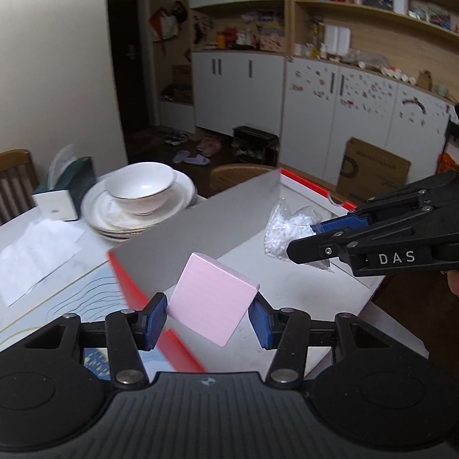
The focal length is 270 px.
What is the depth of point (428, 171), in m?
1.168
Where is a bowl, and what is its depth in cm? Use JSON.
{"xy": [140, 187], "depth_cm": 43.1}
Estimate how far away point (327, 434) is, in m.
0.038
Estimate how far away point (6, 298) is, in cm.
32.7
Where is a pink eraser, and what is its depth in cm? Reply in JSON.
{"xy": [211, 298], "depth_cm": 13.6}
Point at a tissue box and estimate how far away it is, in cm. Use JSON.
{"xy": [60, 203], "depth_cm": 44.1}
